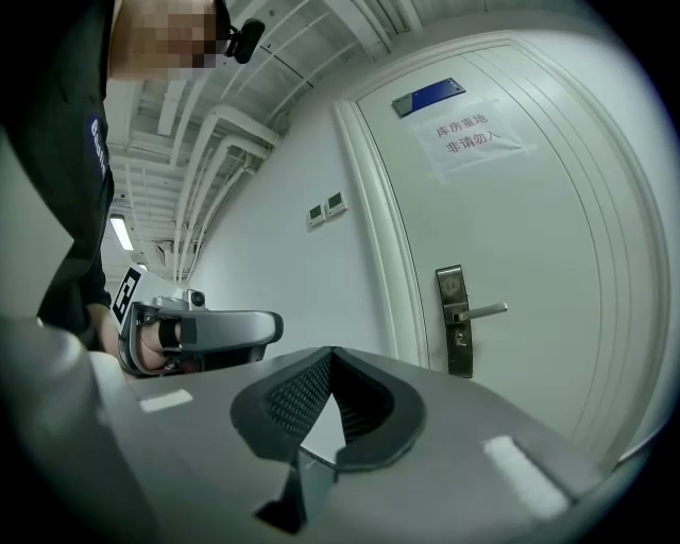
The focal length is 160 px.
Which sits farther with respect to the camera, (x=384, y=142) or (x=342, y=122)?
(x=342, y=122)

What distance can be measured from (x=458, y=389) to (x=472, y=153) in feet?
2.001

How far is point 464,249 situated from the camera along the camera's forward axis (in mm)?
380

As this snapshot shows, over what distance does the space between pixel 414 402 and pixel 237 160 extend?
5.420 feet

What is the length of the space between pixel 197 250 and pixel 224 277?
4.783 feet

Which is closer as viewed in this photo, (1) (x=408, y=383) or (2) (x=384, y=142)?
(1) (x=408, y=383)

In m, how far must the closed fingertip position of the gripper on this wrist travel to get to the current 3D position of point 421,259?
0.435

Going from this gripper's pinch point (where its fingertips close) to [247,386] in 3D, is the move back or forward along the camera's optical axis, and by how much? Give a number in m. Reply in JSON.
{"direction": "back", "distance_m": 0.053}

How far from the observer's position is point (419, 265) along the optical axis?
45.7 centimetres

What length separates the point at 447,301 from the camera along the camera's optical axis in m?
0.397

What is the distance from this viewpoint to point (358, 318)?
565mm

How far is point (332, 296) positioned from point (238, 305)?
3.424ft

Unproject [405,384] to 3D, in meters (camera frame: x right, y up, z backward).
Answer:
(0.029, -0.052, -0.060)

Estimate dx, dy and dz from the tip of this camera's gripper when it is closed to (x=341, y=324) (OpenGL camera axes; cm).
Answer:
(1.3, -16.4, -50.0)

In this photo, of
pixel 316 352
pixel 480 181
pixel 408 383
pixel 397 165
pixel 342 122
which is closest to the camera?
pixel 408 383

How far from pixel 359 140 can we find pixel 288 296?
79.2 cm

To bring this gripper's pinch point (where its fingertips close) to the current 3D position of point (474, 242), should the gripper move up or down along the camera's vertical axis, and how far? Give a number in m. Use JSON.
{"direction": "up", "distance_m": 0.125}

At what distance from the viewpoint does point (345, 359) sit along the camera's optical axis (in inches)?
3.50

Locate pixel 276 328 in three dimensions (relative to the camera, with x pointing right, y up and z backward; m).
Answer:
(-0.049, -0.046, -0.115)

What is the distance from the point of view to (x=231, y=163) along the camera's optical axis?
1.116m

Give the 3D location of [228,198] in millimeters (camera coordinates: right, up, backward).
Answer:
(-1252, 800, -1519)

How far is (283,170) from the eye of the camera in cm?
88.5

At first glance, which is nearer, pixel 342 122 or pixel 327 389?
pixel 327 389

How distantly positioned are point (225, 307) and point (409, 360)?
174.1cm

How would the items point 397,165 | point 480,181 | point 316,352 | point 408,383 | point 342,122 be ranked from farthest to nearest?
point 342,122 > point 397,165 > point 480,181 > point 316,352 > point 408,383

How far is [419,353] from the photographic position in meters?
0.437

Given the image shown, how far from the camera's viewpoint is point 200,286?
99.03 inches
